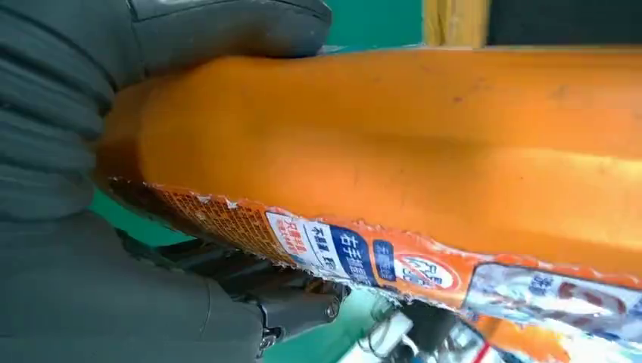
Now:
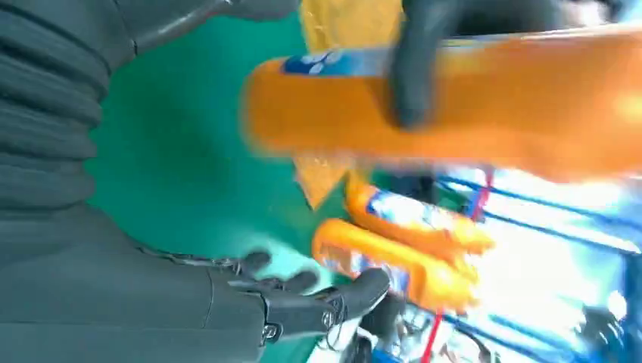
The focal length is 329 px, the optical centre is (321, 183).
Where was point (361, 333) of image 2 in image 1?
[405, 342]
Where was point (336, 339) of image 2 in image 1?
[379, 343]
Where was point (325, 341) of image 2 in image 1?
[366, 339]
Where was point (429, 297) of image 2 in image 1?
[503, 336]
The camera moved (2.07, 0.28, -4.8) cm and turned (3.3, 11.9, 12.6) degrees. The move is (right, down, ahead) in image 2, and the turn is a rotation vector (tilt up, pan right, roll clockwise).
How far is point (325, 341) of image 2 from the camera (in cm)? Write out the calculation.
Match in image 1: (366, 339)
Lens distortion: small
Without the rotation = (366, 339) rotated by (-3.3, -11.9, -12.6) degrees = (334, 353)
Shift in y = 353 - 341 = 12 px
Pixels from centre = 353 - 183 = 170 px
Depth = (focal length * move down - pixels from centre * move ahead) / shift = (329 * 0.28 - 170 * (-4.8)) / 12 = (92.12 - (-816)) / 12 = 908.12 / 12 = 75.7 cm
